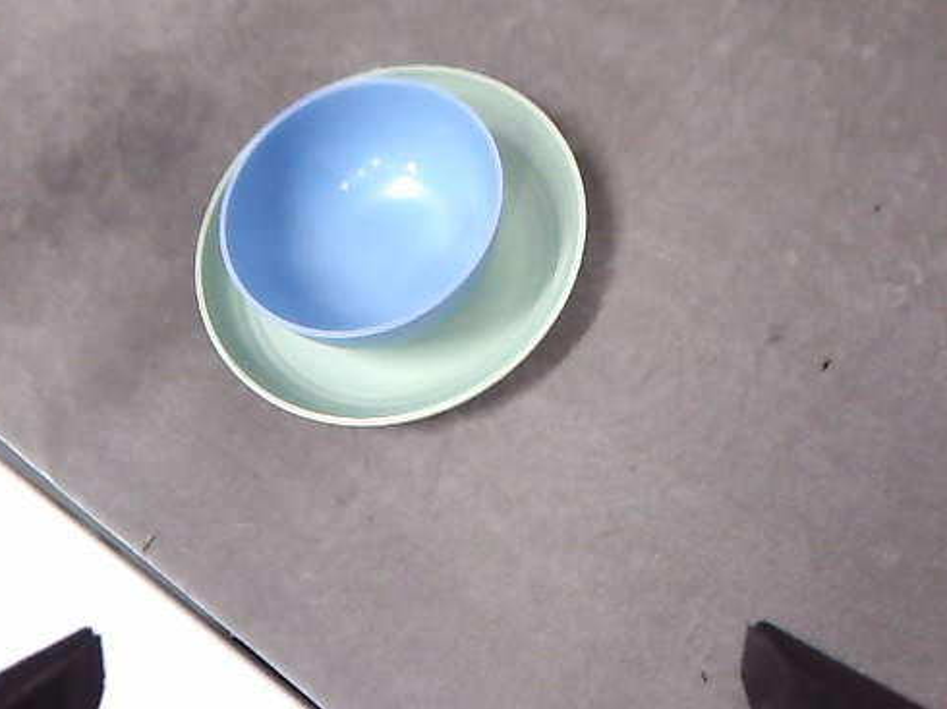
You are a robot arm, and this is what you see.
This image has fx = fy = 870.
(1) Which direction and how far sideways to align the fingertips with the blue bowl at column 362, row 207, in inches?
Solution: 1.2in to the left
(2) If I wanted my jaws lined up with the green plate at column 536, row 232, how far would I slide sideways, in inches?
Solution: 2.2in to the right
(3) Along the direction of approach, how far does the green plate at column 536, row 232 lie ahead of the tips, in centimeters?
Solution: approx. 33.6cm
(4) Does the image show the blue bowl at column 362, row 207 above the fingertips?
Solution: yes
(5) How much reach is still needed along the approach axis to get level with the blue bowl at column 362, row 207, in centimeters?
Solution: approx. 35.9cm
